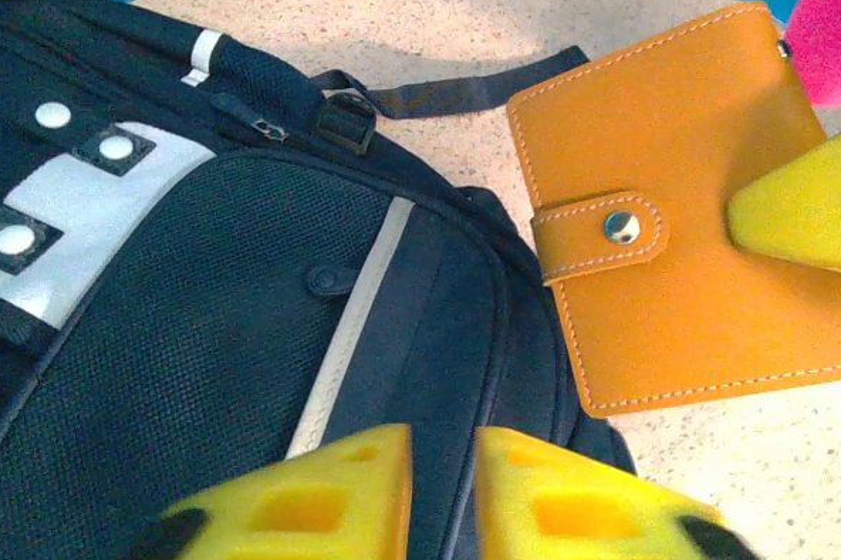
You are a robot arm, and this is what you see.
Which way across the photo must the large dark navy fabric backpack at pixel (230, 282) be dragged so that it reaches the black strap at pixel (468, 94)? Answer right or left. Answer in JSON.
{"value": "right"}
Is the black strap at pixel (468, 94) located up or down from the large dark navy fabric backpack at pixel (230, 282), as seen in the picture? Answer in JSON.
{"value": "up"}
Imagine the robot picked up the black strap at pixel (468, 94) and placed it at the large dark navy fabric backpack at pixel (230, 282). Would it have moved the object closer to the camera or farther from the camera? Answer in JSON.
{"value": "closer"}
